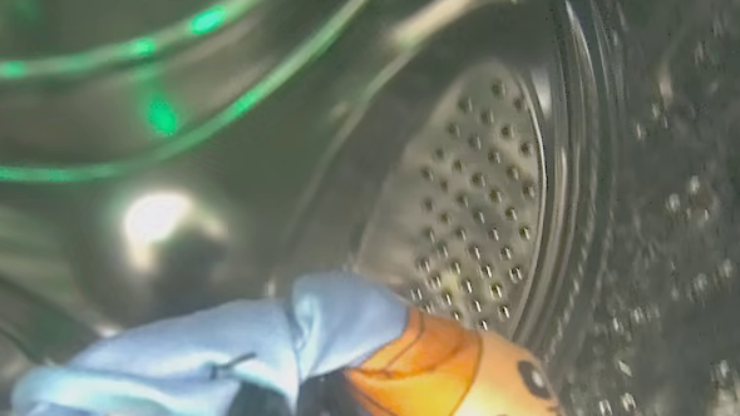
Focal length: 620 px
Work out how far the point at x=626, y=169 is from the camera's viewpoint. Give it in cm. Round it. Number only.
36
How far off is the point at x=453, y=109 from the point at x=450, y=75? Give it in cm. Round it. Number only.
2
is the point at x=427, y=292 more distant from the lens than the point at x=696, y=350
yep
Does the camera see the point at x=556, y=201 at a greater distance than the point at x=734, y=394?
yep
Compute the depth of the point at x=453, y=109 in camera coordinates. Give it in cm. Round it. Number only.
37
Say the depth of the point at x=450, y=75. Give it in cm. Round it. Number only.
37
